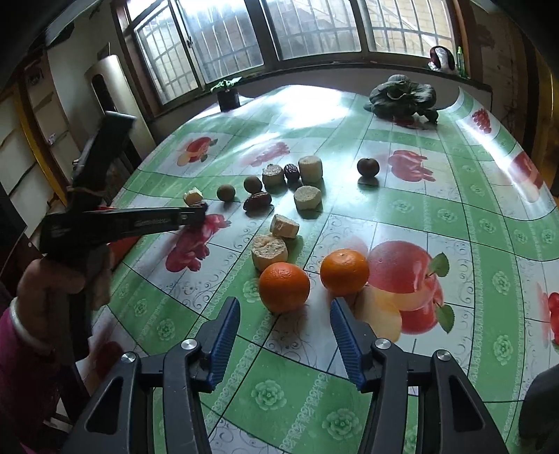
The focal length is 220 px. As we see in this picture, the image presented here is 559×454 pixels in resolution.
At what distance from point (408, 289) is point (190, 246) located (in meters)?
0.214

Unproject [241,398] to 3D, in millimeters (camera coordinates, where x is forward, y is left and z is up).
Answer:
(113, 26, -97)

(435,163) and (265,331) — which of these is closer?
(265,331)

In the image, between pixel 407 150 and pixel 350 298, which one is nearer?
pixel 350 298

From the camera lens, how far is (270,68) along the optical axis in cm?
109.6

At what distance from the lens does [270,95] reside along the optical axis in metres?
0.475

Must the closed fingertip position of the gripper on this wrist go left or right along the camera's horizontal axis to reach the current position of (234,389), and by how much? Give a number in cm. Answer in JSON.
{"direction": "left", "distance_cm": 3.2}

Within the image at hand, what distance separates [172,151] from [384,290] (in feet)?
1.656

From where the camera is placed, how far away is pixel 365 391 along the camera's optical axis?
0.199 feet

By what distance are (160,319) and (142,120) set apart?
7.030 feet

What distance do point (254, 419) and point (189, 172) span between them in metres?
0.407

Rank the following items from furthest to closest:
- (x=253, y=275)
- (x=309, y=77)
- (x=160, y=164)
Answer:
(x=309, y=77)
(x=160, y=164)
(x=253, y=275)

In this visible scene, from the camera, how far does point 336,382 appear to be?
0.358 feet

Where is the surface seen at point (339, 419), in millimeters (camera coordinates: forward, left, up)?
(93, -34, -100)

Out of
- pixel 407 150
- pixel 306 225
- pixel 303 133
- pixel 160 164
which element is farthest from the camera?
pixel 160 164

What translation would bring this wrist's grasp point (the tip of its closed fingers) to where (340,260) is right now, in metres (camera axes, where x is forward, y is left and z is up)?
(0.007, -0.038, 0.028)

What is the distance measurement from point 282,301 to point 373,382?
0.258ft

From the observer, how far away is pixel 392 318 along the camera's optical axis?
0.415 ft

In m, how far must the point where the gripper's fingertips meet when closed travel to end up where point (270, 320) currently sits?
0.026

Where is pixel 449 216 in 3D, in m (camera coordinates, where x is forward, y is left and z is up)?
(0.166, -0.169, 0.031)

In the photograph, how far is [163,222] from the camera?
151 mm

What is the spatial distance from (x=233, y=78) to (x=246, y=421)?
5.908 ft

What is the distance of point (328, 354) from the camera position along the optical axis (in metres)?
0.123

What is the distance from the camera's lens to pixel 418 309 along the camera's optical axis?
12.4 cm

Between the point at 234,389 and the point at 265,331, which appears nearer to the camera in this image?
the point at 234,389

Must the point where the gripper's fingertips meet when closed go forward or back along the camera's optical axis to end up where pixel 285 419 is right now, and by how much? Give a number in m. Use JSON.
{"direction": "back", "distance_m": 0.030}

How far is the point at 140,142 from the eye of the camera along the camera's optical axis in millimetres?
1481
